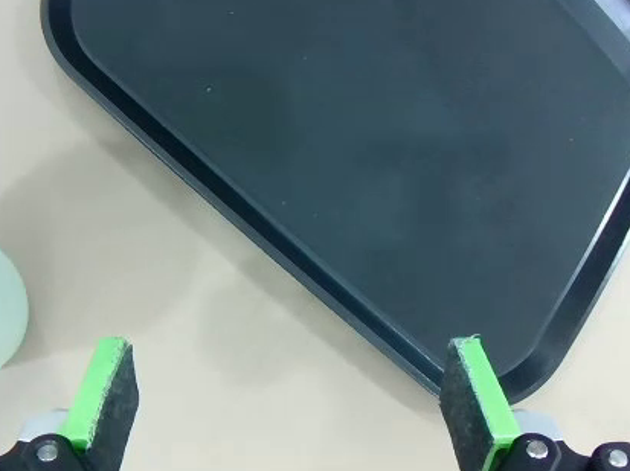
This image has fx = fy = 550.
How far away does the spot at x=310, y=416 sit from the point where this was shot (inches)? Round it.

About 11 in.

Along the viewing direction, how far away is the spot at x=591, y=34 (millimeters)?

About 325 mm.

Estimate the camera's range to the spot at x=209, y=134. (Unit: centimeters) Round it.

About 26 cm.

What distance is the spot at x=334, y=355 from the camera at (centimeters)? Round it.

About 28 cm.

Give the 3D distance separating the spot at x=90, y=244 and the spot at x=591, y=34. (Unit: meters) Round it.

About 0.34 m.

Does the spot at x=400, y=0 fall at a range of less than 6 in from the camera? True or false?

False.

